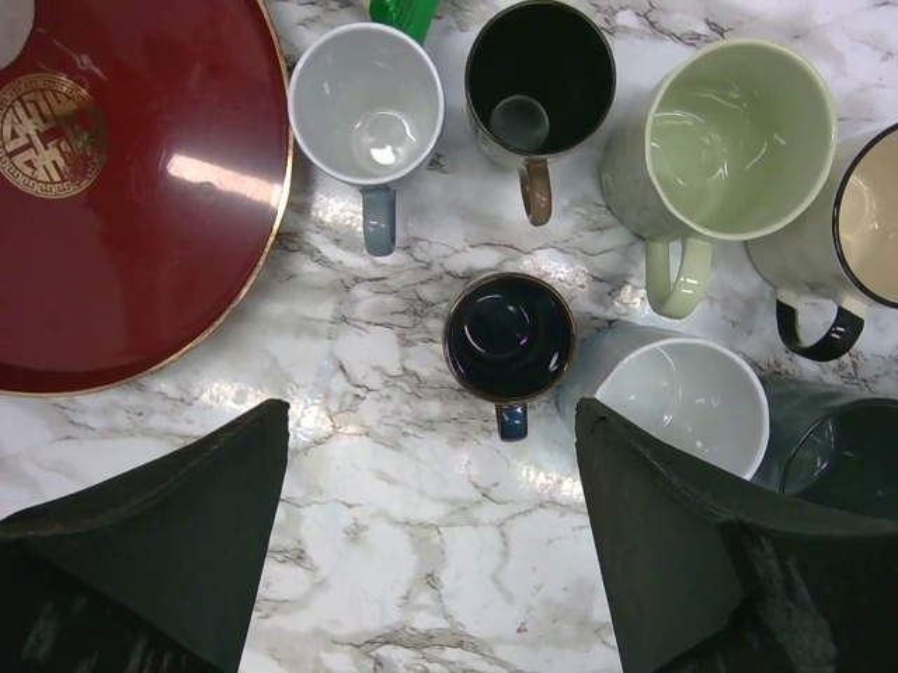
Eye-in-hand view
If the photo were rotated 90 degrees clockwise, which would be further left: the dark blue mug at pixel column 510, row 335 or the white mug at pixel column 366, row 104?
the dark blue mug
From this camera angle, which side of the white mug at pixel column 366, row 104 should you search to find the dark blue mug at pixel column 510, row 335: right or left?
right
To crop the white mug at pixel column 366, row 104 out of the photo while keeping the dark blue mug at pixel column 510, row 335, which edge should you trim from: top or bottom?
top
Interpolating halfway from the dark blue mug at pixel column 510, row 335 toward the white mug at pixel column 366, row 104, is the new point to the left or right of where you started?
left
